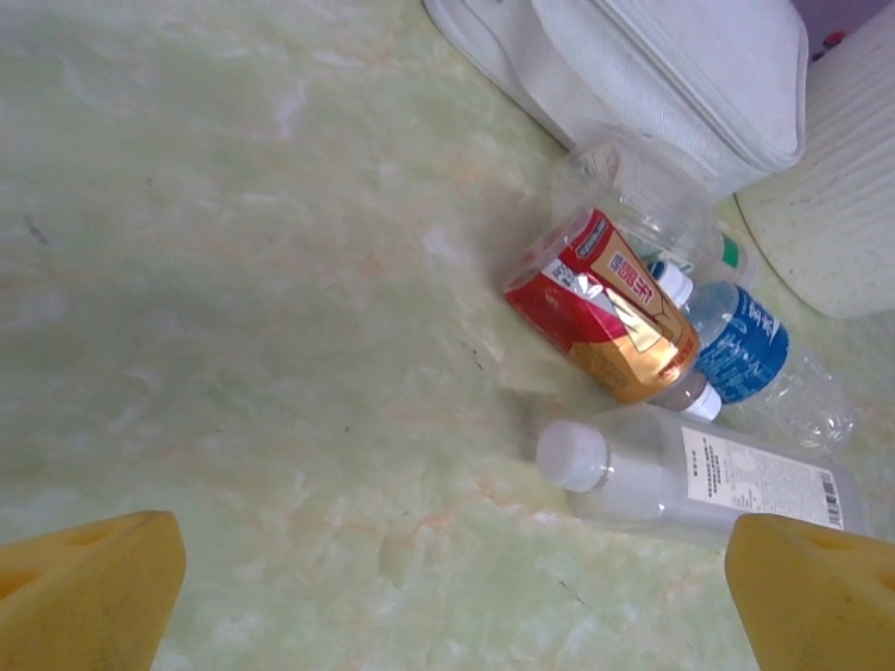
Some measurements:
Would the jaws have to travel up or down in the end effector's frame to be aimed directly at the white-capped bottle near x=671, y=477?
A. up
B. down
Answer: B
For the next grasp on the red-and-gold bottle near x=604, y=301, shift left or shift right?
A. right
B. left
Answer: A
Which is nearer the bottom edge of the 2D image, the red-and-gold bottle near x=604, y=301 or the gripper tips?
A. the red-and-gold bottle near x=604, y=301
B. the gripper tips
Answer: B
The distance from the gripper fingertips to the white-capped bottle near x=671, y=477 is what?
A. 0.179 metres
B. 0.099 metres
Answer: A
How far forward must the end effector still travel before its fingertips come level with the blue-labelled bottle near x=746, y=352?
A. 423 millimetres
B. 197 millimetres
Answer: B
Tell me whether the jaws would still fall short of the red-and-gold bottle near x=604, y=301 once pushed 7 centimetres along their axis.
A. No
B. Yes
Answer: B
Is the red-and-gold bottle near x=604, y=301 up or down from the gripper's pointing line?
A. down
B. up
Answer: A
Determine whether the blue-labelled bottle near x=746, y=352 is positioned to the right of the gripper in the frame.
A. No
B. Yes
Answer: B
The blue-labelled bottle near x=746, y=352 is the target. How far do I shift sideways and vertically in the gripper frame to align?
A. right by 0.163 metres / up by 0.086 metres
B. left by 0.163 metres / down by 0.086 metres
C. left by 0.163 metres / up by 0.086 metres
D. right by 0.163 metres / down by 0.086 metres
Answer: D
